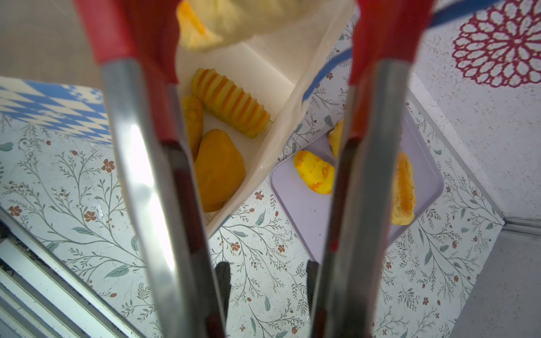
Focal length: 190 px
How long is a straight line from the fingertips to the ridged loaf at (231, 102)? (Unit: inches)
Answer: 10.7
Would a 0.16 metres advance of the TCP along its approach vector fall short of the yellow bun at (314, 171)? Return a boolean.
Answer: true
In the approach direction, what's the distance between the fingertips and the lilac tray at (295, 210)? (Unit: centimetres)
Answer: 23.3
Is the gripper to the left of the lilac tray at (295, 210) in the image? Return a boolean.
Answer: true
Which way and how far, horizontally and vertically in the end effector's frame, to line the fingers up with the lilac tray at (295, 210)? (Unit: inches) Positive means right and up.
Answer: (2.2, -6.2)
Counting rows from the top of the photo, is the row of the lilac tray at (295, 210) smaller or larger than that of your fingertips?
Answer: smaller
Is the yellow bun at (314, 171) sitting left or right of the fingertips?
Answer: right
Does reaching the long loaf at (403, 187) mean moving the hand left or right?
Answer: right
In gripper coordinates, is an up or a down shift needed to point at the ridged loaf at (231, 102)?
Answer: up
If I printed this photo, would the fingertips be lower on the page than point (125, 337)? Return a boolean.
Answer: false
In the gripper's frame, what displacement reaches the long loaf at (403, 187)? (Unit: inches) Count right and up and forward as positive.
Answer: (11.1, -5.0, 10.3)
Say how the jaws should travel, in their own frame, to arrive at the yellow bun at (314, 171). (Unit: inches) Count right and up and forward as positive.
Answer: (3.5, -3.2, 9.7)
